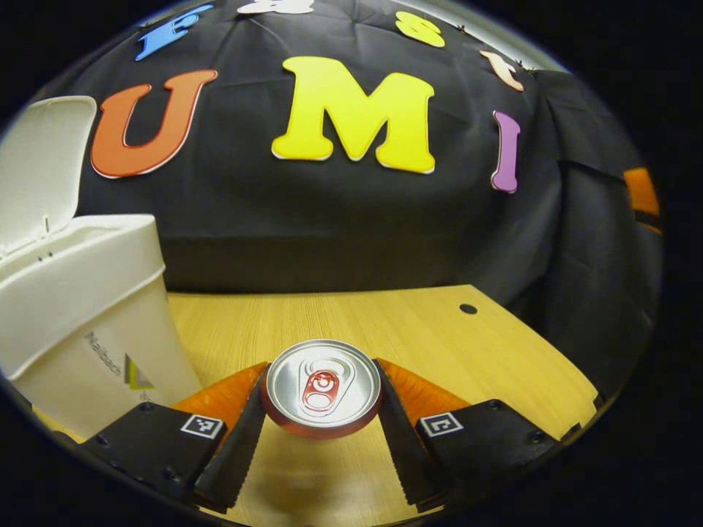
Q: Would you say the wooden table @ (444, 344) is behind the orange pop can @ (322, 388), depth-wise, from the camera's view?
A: Yes.
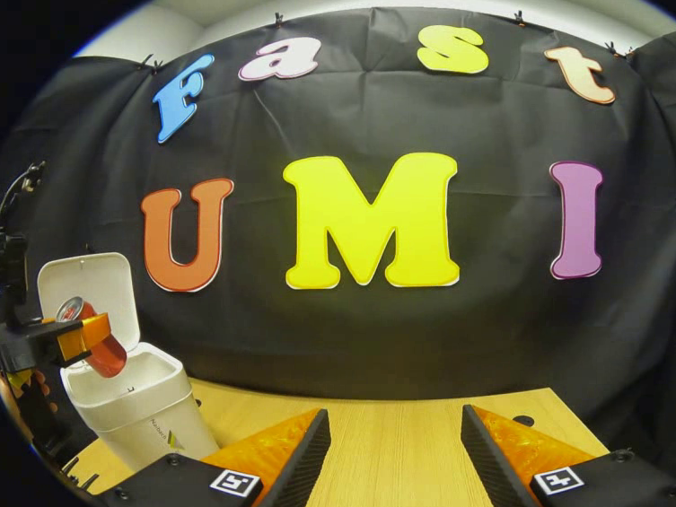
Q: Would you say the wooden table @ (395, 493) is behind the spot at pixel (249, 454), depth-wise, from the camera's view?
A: Yes.
